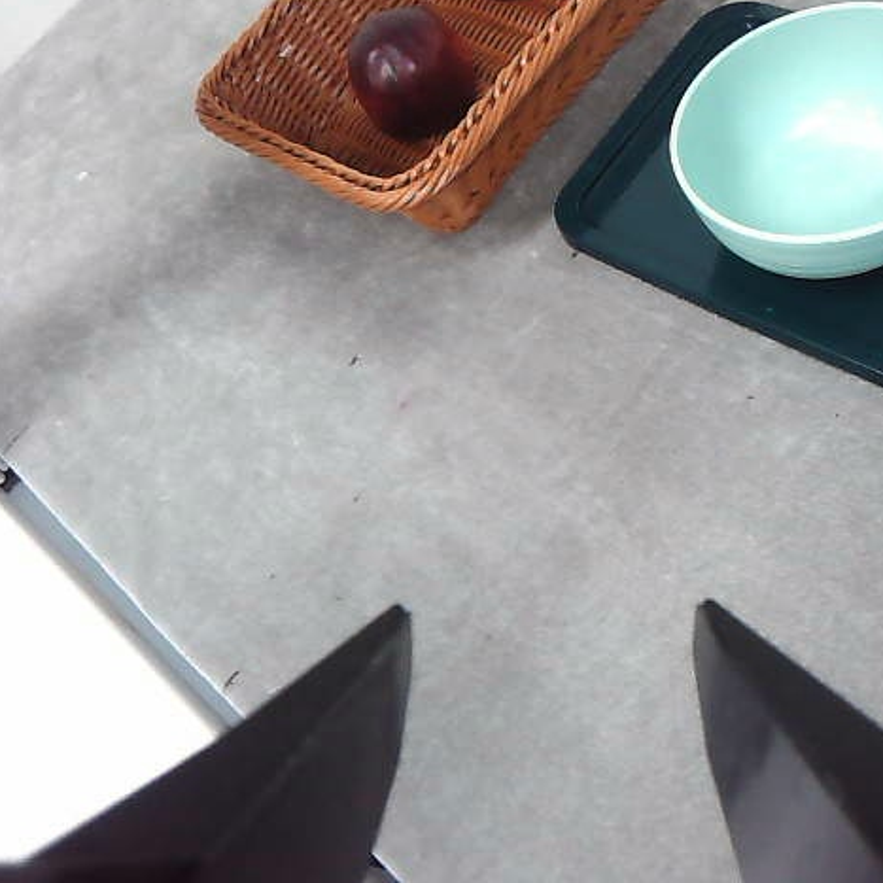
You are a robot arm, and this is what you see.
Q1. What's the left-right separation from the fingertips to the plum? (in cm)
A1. left by 7.0cm

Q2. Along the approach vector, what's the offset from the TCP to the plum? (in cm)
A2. 37.4cm

